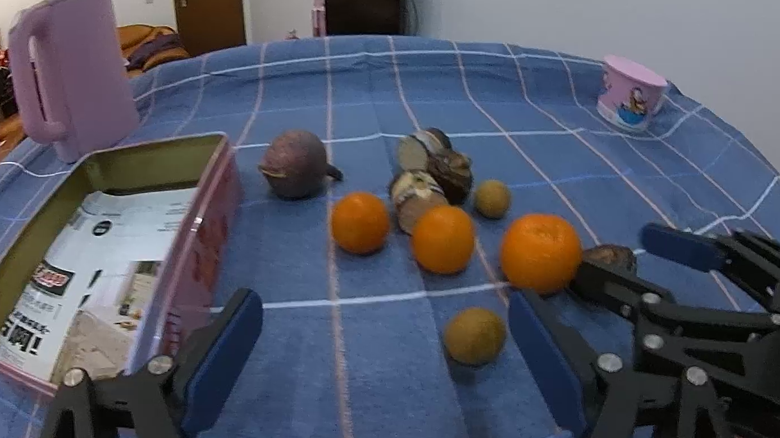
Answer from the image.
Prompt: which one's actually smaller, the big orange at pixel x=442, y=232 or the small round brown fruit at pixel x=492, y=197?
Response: The small round brown fruit.

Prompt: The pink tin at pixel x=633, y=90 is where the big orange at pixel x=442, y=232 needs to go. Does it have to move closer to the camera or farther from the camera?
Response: Farther.

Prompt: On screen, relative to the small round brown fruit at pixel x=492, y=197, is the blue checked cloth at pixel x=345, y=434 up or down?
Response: Down.

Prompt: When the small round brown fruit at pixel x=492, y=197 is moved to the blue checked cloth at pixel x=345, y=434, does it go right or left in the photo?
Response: Left.

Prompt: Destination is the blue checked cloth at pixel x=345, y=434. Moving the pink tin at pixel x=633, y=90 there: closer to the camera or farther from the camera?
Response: Closer.

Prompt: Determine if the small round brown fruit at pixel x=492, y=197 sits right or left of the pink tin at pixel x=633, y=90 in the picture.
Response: Left.

